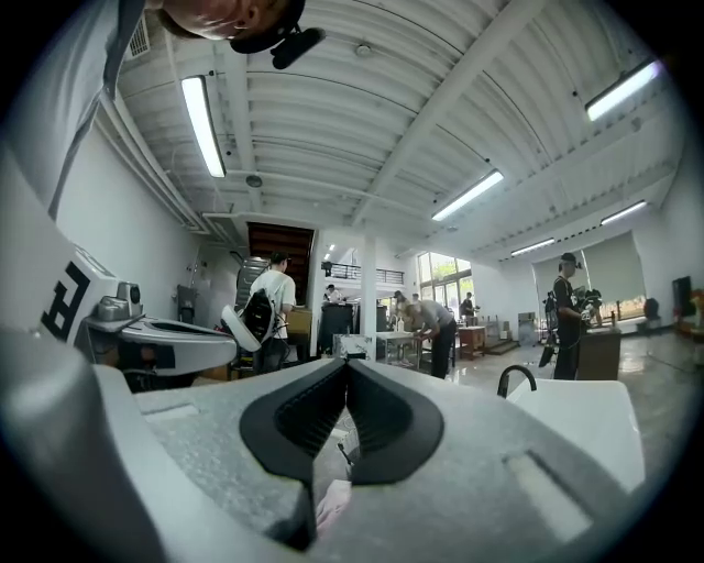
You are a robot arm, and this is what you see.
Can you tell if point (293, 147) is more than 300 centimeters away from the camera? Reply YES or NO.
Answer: NO
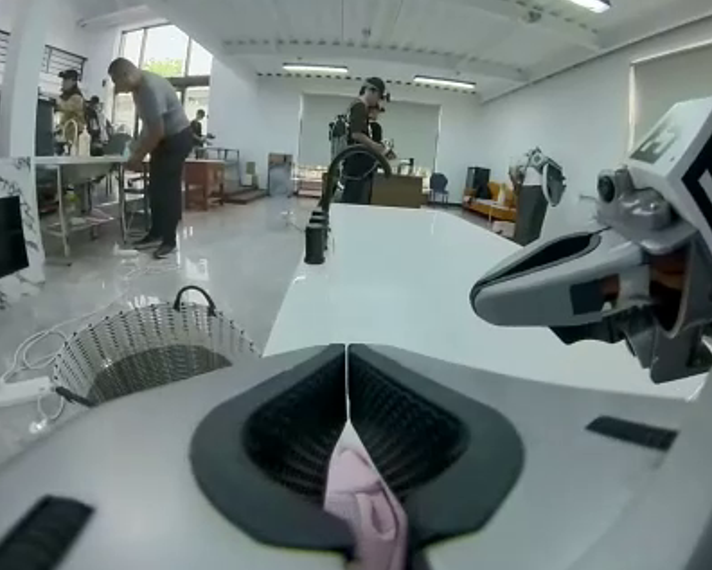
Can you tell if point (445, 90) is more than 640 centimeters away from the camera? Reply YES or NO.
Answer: NO
